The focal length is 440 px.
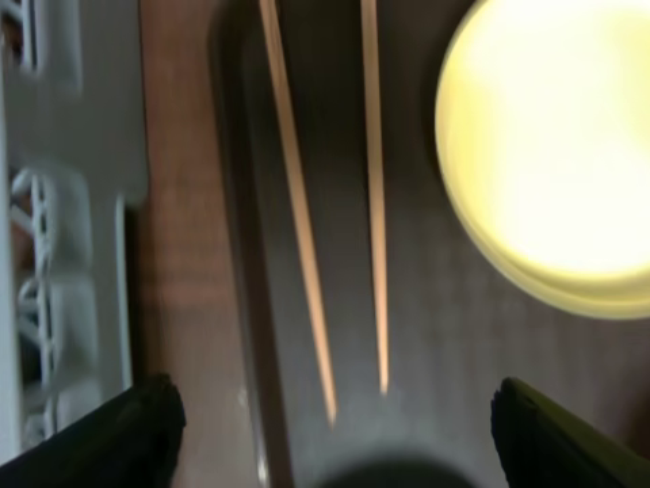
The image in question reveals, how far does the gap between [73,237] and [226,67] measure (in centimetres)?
12.0

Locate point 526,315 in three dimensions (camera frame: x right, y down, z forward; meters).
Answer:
(0.108, 0.038, 0.233)

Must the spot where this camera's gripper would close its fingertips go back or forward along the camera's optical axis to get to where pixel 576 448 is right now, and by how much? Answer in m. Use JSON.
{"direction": "back", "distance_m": 0.031}

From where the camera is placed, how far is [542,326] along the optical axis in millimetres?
233

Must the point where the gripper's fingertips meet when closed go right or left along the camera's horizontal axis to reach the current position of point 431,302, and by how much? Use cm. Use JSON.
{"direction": "right", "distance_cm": 5.5}

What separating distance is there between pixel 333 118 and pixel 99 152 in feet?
0.377

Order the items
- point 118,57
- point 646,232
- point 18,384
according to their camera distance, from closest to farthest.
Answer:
point 18,384 → point 118,57 → point 646,232

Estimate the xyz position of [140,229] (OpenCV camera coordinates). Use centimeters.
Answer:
(-9.7, -0.7, 23.3)

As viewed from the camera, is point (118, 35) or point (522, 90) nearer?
point (118, 35)

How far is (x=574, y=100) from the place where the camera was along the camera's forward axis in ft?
0.772

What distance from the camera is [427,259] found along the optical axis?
0.768 feet

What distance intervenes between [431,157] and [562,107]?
7.7cm

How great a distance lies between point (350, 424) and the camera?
0.229m

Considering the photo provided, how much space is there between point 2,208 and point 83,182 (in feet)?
0.152

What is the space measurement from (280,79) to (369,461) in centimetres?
20.8

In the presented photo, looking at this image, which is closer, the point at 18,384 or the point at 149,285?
the point at 18,384

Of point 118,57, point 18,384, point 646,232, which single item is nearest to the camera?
point 18,384

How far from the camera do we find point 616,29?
0.235 meters

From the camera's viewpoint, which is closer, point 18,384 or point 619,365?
point 18,384

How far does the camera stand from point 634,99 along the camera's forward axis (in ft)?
0.773

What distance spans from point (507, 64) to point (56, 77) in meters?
0.213

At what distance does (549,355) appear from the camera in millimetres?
233

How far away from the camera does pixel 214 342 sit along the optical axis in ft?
0.757

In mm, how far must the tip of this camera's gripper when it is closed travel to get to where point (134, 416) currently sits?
39

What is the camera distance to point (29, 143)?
0.146m

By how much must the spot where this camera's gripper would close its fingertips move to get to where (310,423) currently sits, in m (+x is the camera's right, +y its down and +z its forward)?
(-0.009, 0.060, 0.134)

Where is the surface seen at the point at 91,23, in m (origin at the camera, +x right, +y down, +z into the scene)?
(-0.101, -0.095, 0.192)
